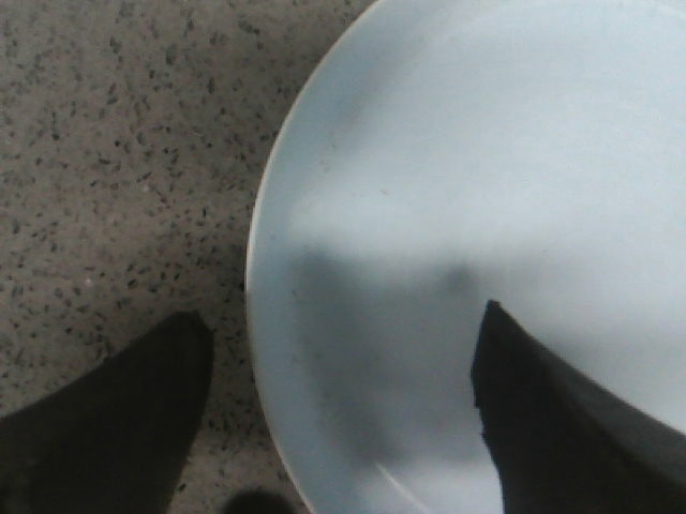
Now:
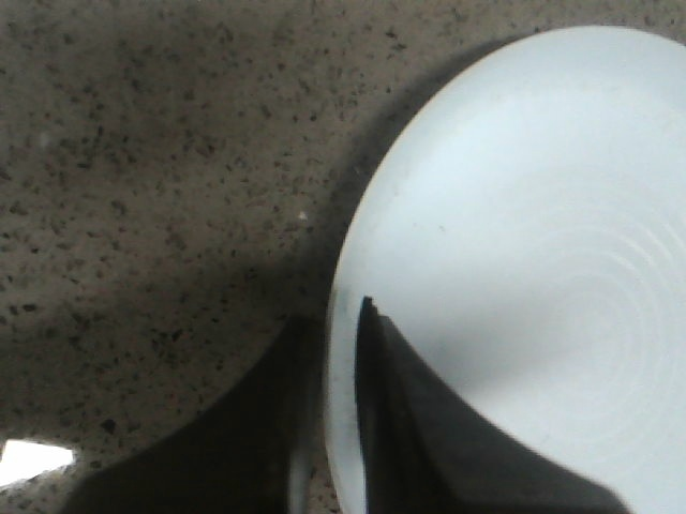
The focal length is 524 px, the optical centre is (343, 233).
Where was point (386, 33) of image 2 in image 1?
out of view
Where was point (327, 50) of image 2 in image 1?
out of view
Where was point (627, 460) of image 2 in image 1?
out of view
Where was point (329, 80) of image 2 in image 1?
out of view
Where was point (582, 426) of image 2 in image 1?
out of view
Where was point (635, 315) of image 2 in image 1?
out of view
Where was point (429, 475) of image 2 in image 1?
on the gripper
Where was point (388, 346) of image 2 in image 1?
on the gripper
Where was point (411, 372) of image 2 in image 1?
on the gripper
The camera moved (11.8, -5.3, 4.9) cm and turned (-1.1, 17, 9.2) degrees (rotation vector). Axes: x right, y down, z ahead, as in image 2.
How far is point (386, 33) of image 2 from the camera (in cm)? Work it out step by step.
Same point in image 1: out of view, so can't triangulate
Estimated depth ≈ 15.0 cm
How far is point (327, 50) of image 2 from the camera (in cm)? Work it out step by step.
Same point in image 1: out of view, so can't triangulate
Estimated depth ≈ 14.5 cm
